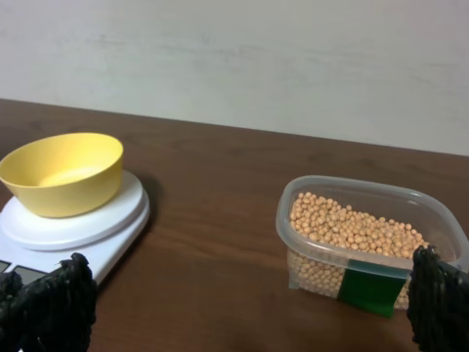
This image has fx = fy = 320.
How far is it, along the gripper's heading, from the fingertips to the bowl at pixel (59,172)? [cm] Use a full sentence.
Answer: Looking down the gripper's axis, the fingertips are behind the bowl at pixel (59,172) by 26.7 cm.
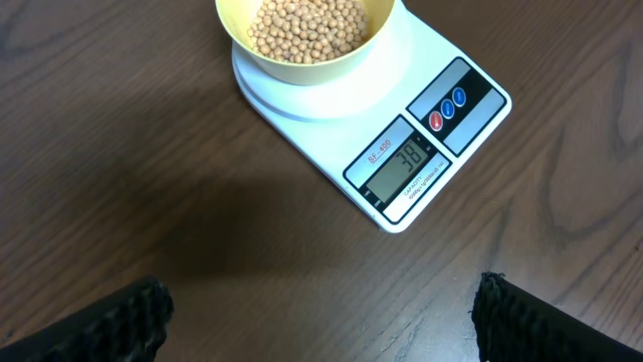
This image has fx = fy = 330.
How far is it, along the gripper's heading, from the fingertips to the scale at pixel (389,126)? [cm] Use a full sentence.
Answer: Looking down the gripper's axis, the fingertips are behind the scale at pixel (389,126) by 17.4 cm.
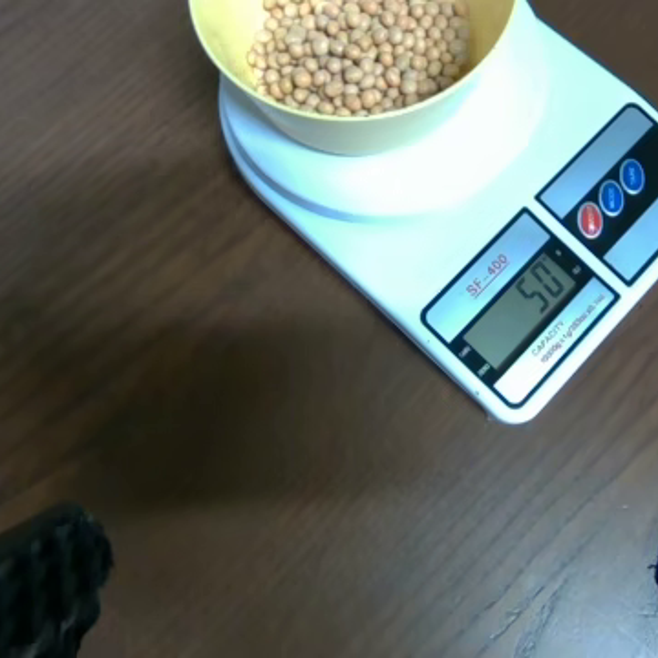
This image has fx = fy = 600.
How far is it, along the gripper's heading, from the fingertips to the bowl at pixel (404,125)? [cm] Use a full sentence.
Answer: Looking down the gripper's axis, the fingertips are behind the bowl at pixel (404,125) by 14.7 cm.
